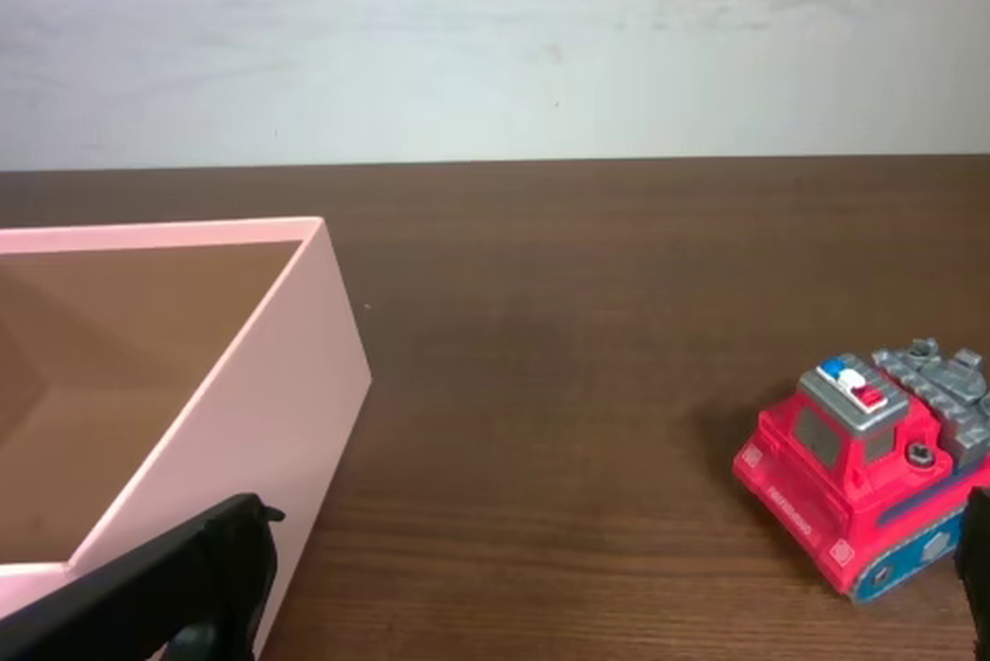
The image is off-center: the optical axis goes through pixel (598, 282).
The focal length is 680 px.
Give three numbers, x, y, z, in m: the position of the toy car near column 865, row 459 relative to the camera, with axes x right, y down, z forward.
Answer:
(0.094, 0.061, 0.236)
